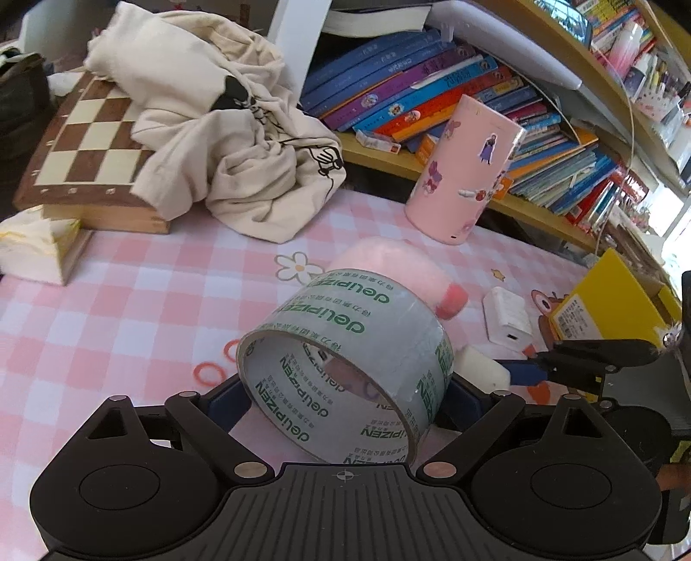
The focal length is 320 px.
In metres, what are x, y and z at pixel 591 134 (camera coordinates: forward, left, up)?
(0.420, -0.463, 0.310)

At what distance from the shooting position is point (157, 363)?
163mm

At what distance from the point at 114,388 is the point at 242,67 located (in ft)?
0.826

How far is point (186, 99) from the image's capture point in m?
0.183

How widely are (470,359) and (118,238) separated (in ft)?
0.925

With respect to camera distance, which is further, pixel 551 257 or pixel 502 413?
pixel 551 257

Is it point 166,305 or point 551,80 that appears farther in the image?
point 551,80

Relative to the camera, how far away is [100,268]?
0.613 ft

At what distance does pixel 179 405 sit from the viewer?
0.273ft

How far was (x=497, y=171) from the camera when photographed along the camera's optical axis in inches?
11.71

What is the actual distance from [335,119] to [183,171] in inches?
10.83

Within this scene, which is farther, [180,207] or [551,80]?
[551,80]

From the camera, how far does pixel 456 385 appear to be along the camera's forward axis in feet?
0.398

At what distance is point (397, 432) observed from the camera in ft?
0.448

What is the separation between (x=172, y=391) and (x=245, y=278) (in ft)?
0.336

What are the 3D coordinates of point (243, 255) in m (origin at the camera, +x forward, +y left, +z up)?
(0.245, 0.082, 0.034)

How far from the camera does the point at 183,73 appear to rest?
167 millimetres

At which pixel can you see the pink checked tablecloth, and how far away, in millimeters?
[129, 302], 180 millimeters
